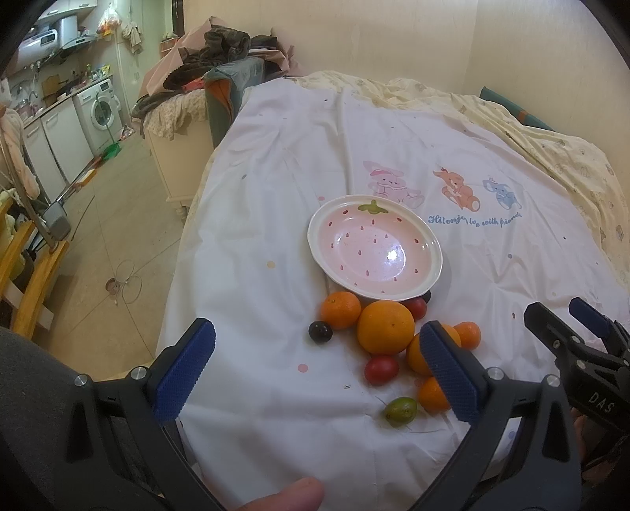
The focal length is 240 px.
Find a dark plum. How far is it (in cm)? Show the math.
Location: (320, 332)
Endpoints: (311, 323), (329, 340)
Span in the image = √((329 − 311)² + (340 − 323)²) = 25 px
Physical span ≈ 2.6 cm
Depth = focal length × physical span / span in the image = 240 × 2.6 / 25 = 25.0 cm
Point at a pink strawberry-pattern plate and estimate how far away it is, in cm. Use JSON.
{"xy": [431, 271], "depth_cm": 31.1}
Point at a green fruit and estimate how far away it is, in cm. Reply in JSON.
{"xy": [400, 410], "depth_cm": 17.7}
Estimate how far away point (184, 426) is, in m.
0.157
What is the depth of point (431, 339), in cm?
9.2
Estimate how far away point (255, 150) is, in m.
0.454
